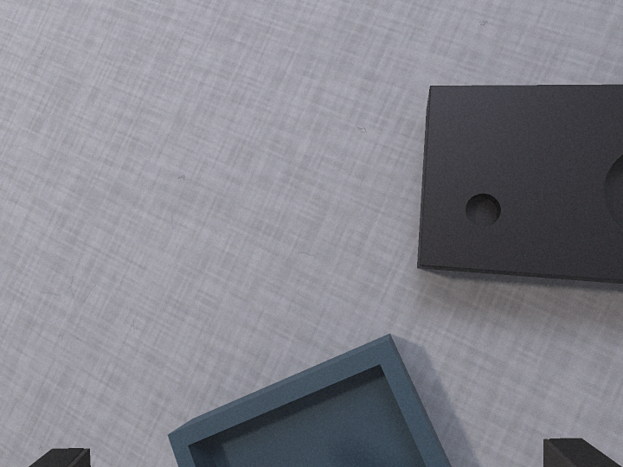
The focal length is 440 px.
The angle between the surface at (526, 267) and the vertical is 89°.
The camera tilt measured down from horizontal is 77°.
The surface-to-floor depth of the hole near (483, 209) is 0.006 meters.
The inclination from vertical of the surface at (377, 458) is 90°.
